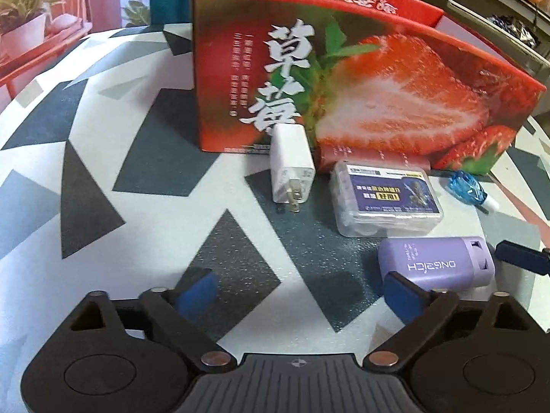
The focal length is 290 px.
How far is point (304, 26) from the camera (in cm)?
14.4
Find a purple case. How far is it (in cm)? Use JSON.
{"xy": [438, 264], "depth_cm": 16.5}
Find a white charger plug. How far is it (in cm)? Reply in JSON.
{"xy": [290, 163], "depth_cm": 17.6}
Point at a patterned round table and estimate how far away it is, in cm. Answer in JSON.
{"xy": [114, 178], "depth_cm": 18.7}
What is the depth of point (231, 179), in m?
0.21
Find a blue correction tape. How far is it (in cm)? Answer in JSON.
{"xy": [467, 185], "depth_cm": 23.3}
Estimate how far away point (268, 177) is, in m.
0.21
